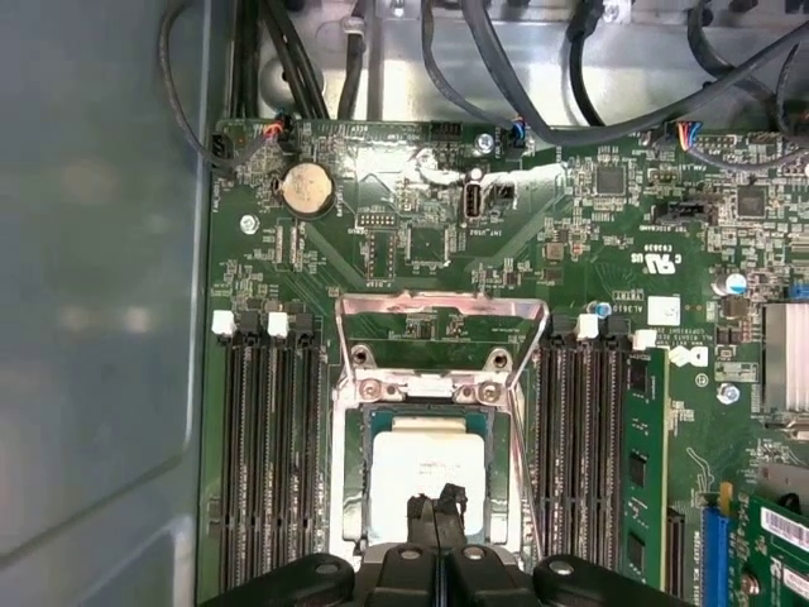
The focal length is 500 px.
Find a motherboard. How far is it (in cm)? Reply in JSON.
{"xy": [554, 331], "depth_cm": 19.0}
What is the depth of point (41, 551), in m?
0.116
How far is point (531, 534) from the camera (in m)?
0.199
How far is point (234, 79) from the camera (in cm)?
22.0
